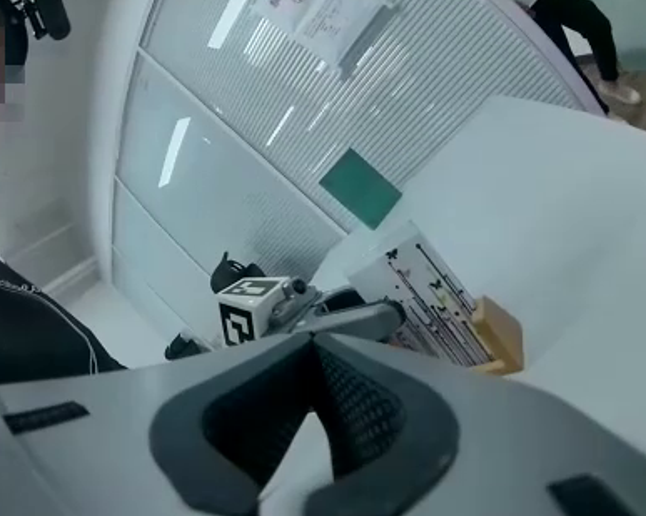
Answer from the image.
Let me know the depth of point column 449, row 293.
I'd estimate 186 mm.
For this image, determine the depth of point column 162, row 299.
I'd estimate 2500 mm.
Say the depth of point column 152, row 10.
Close to 809 mm.
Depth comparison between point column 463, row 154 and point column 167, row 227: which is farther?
Point column 167, row 227 is farther.
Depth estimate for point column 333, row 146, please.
Somewhere near 991 mm.
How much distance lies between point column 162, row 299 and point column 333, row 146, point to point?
approx 2517 mm
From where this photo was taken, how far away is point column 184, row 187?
1449 mm from the camera.
